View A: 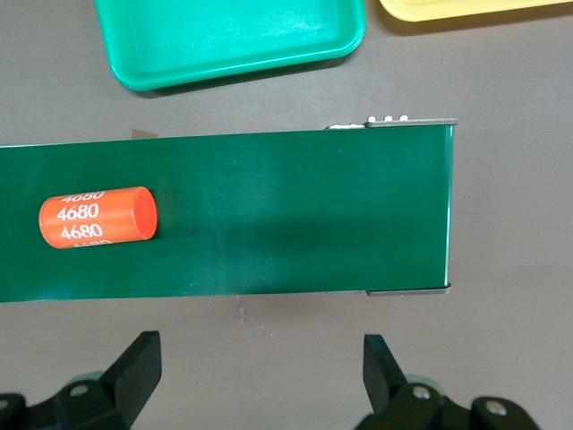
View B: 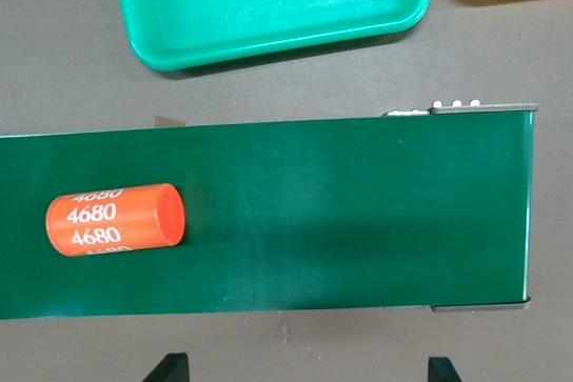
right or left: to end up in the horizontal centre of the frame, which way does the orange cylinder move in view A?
right

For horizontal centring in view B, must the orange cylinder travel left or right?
right

